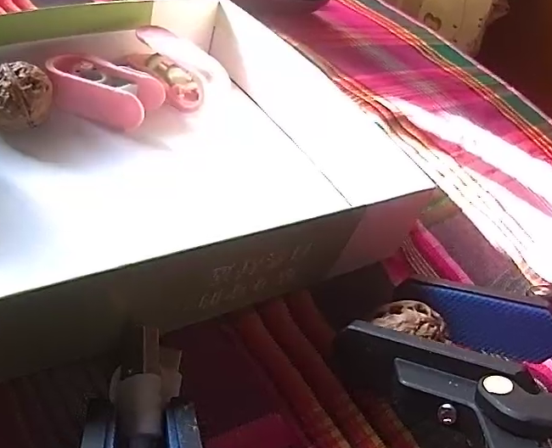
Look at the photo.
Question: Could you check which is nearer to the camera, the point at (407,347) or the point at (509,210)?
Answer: the point at (407,347)

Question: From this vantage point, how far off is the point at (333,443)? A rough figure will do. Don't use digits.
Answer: one hundred thirty-six millimetres

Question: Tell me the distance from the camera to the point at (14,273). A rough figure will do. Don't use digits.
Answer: one hundred forty millimetres

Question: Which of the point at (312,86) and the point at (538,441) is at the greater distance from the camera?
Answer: the point at (312,86)

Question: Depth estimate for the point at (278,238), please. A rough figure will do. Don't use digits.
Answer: one hundred thirty-eight millimetres

